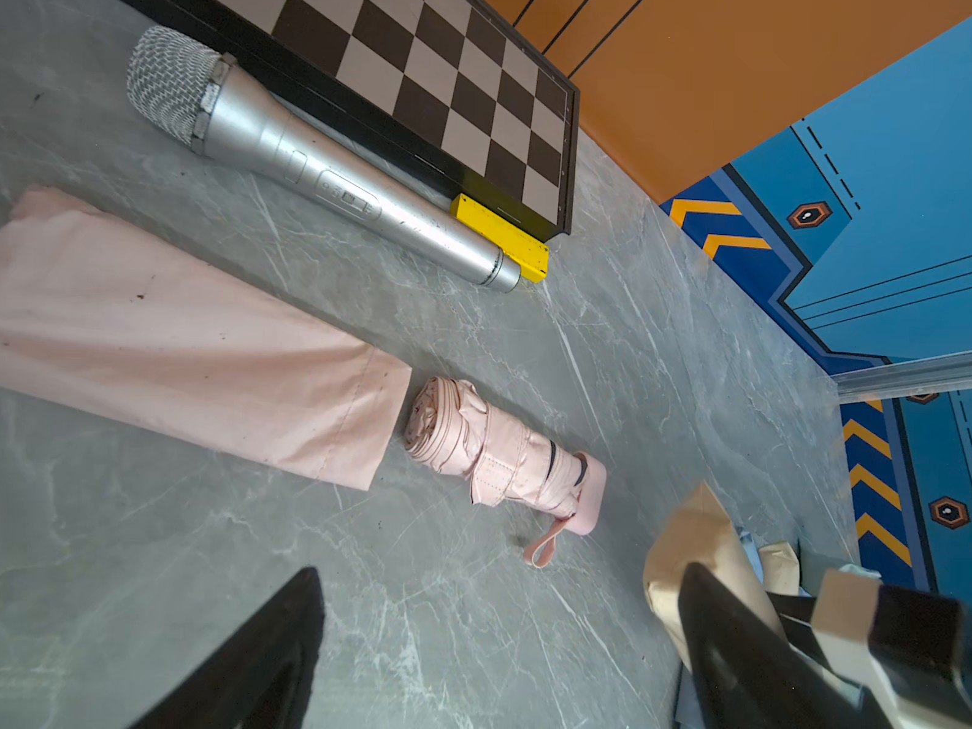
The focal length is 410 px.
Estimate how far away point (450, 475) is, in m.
0.275
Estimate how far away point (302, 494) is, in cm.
22.3
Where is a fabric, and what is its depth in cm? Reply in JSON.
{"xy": [73, 310], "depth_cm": 16.8}
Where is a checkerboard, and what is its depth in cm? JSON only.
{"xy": [413, 50], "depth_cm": 28.6}
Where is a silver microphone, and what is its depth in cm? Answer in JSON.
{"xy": [188, 88], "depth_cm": 19.2}
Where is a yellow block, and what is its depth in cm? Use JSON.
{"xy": [519, 244], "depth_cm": 33.9}
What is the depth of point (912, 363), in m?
0.736
